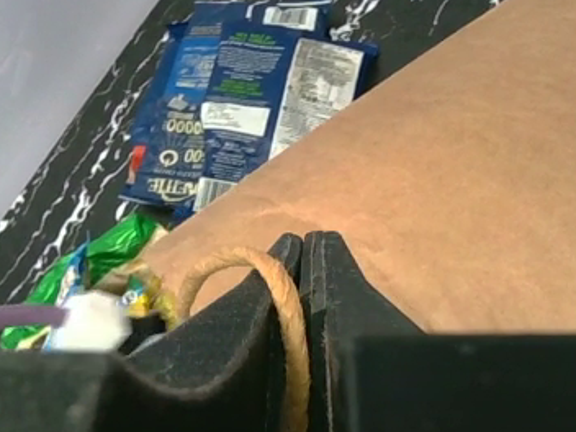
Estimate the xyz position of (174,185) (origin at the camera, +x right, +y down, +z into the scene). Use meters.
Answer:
(-0.094, -0.026, 0.546)

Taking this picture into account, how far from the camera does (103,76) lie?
0.719 metres

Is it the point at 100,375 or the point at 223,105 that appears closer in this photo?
the point at 100,375

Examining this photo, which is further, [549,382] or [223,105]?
[223,105]

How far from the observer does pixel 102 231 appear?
2.074 feet

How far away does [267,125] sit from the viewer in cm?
50.5

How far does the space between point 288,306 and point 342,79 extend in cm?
44.3

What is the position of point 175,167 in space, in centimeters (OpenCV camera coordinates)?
(-9.4, -4.2, 55.3)

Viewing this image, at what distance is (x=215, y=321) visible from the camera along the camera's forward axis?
0.092 meters

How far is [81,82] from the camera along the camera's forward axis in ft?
2.364

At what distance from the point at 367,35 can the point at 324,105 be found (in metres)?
0.090

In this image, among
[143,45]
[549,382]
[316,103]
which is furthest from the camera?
[143,45]

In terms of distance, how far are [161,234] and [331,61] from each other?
20.0 cm

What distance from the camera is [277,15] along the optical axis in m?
0.566

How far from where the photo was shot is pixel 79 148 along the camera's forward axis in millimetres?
697

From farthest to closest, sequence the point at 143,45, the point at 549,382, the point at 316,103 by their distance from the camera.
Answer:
1. the point at 143,45
2. the point at 316,103
3. the point at 549,382

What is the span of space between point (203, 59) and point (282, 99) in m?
0.109

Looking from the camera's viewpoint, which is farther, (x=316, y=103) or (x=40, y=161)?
(x=40, y=161)

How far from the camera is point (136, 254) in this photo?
54.0cm

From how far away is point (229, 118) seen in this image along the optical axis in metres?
0.512

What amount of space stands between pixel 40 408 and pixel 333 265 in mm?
85

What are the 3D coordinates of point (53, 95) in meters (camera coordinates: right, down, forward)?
(-0.256, -0.133, 0.717)

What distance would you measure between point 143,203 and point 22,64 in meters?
0.218
